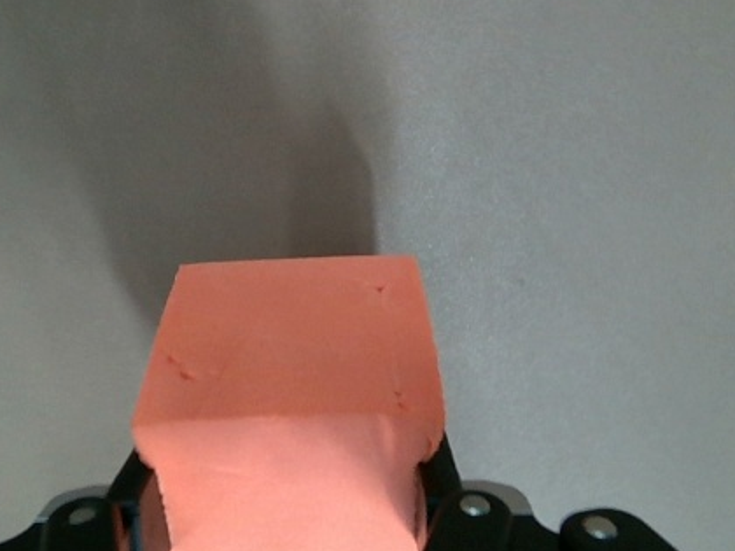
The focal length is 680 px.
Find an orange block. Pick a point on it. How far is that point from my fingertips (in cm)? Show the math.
Where the fingertips would meet: at (295, 445), depth ~ 16.4 cm
Orange block: at (291, 413), depth ~ 12.3 cm
Forward = object depth - fingertip depth = 12.3 - 16.4 = -4.1 cm
Right of the fingertips ~ 0.2 cm
Down from the fingertips ~ -2.1 cm
Distance = sqrt(forward**2 + right**2 + down**2) = sqrt((-4.1)**2 + 0.2**2 + (-2.1)**2) = 4.6 cm
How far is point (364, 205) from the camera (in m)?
0.20
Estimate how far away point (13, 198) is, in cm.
19.6
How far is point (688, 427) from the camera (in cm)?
24.2
